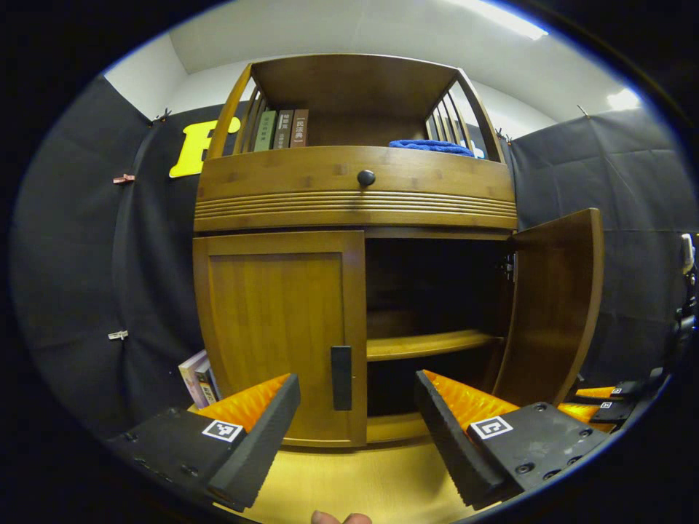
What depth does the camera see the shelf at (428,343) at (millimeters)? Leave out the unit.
386
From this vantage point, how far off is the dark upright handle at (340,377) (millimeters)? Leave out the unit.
319
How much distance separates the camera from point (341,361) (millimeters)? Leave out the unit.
318
